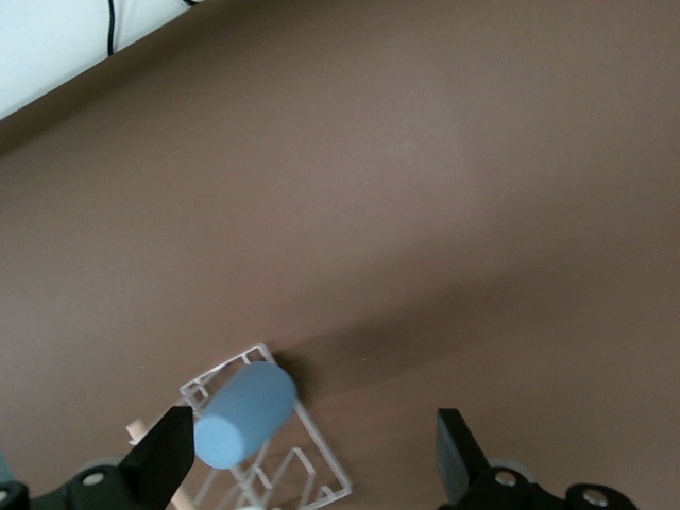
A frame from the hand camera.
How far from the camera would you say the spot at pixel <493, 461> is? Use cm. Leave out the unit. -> 49.6
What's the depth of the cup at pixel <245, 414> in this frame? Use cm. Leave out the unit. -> 39.0
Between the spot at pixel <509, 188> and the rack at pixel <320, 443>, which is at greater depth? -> rack at pixel <320, 443>
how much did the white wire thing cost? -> can't tell from the photo
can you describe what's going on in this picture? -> A blue cylindrical object, maybe a cup, lies on a white wire rack on a plain brown surface. Two black gripper fingers reach in from the bottom edge, one of them overlapping the rack in view. At the top left there's a white area with a couple of black cords.
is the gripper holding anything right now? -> doesn't look like it, the fingers are wide open
